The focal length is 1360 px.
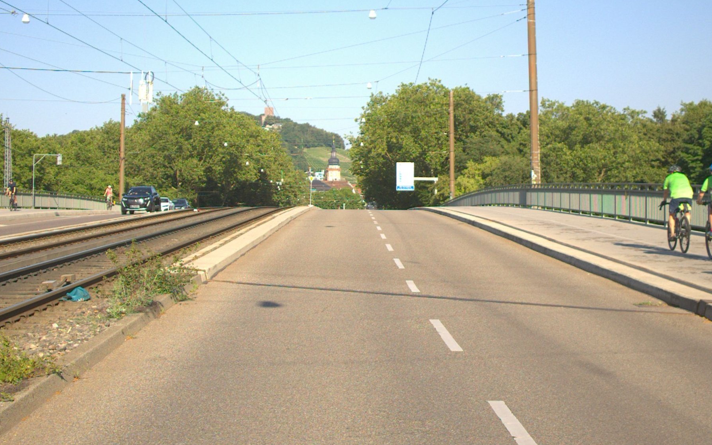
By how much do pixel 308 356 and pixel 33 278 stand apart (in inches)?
400

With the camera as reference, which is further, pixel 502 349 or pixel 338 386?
pixel 502 349

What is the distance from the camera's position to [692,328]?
1516 cm

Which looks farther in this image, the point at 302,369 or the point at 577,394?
the point at 302,369

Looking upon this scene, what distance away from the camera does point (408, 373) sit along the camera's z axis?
37.5ft

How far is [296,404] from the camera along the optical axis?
31.9ft

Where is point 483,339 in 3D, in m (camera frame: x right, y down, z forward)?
(1.31, 1.20, 13.95)

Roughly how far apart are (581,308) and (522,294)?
6.82ft

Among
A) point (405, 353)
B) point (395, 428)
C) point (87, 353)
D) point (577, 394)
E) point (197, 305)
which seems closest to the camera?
point (395, 428)

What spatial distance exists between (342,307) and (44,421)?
856 cm

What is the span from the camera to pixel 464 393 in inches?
406

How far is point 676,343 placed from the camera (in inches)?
541

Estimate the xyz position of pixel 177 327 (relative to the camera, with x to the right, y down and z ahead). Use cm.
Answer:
(-195, 114, 1473)

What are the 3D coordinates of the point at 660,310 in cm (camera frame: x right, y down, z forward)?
(385, 111, 1717)

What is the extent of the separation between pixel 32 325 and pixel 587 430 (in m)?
7.57

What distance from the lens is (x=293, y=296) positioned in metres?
18.9

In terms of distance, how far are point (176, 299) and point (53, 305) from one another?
1486 mm

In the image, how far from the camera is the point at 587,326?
15217 mm

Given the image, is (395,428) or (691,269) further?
(691,269)

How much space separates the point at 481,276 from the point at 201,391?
12606 millimetres

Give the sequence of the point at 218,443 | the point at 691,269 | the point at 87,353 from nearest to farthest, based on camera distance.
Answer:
the point at 218,443 → the point at 87,353 → the point at 691,269

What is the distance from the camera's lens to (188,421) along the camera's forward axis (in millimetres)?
9094

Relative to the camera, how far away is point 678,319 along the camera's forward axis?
53.1 feet
